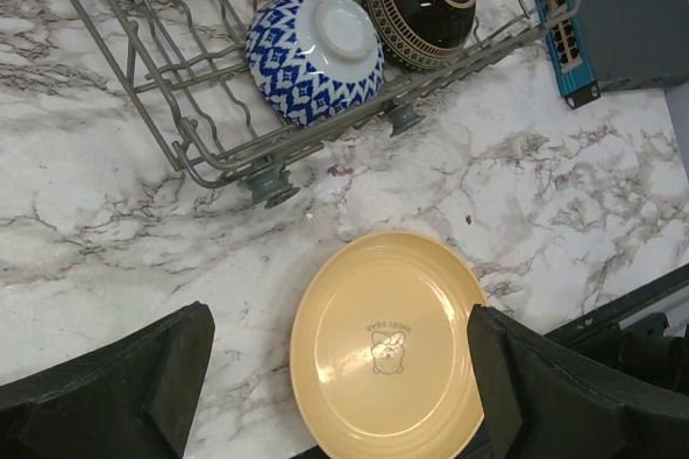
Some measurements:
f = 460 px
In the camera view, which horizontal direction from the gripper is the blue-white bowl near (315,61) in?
Left.

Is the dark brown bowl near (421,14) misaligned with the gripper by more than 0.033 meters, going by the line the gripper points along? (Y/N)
Y.

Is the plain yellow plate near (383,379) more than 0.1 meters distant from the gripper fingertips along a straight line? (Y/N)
Y.

